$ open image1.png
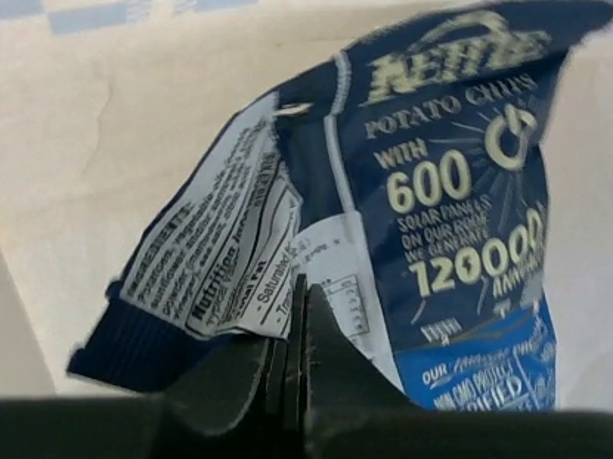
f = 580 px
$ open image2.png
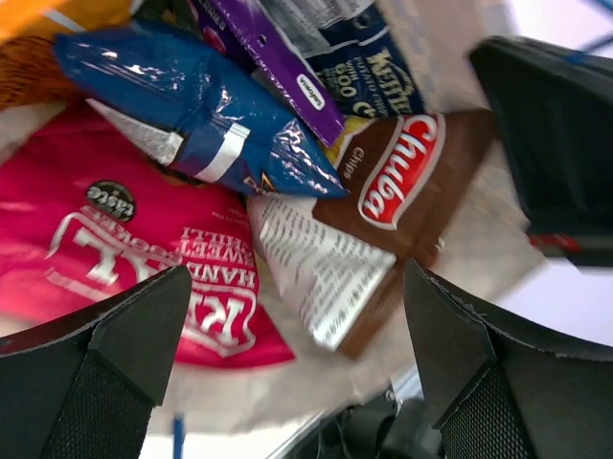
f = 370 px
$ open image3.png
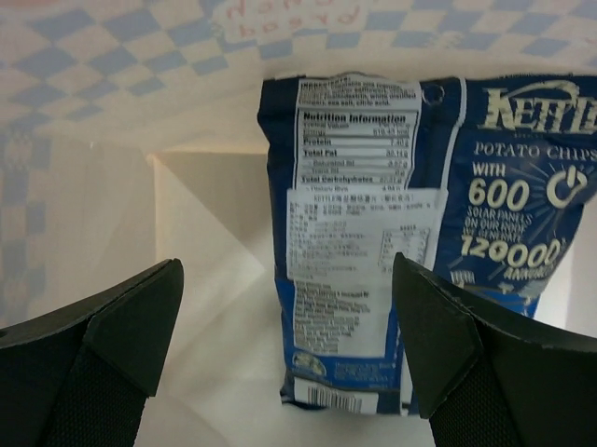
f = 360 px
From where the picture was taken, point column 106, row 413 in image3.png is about 9.6 centimeters away.
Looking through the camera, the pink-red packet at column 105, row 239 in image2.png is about 20.9 centimeters away.
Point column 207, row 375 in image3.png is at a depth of 24.6 centimeters.
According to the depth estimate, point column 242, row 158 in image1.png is 12.8 centimeters from the camera.
